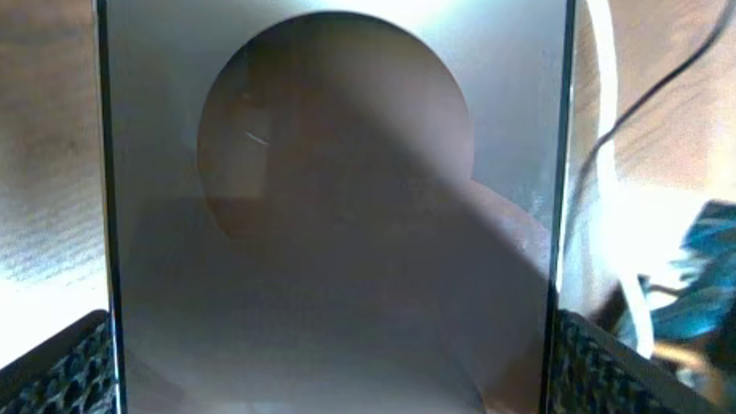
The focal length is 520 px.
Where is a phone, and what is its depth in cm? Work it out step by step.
Location: (336, 7)
Endpoints: (106, 158), (564, 158)
Apparent span = 564 - 106 = 458 px
Actual span ≈ 7.8 cm
Distance = focal length · actual span / apparent span = 520 · 7.8 / 458 = 8.9 cm
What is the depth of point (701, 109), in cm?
71.2
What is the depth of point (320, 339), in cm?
9.2
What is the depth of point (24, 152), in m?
0.17
